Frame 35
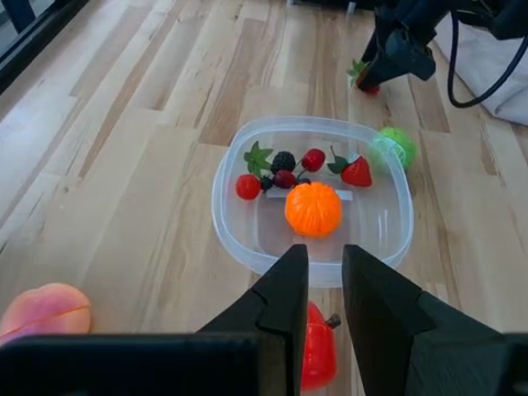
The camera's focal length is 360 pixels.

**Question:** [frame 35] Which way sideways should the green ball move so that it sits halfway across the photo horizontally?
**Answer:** left

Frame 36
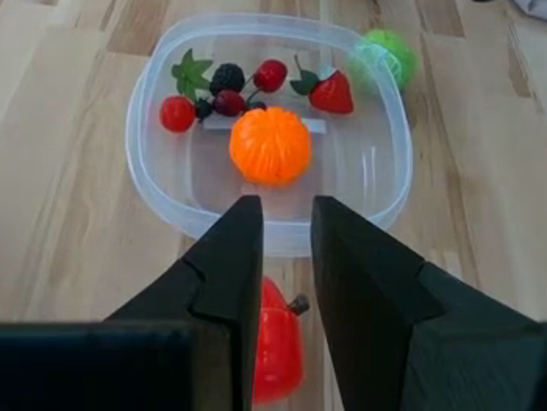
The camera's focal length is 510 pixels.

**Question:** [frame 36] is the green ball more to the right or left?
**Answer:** right

